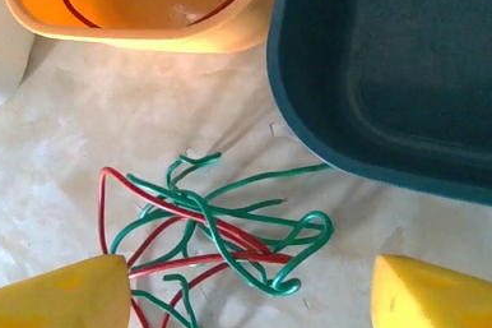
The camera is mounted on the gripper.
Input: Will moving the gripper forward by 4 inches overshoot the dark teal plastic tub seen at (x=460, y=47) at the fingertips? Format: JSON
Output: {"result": false}
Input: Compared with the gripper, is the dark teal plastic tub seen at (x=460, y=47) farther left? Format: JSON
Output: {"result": false}
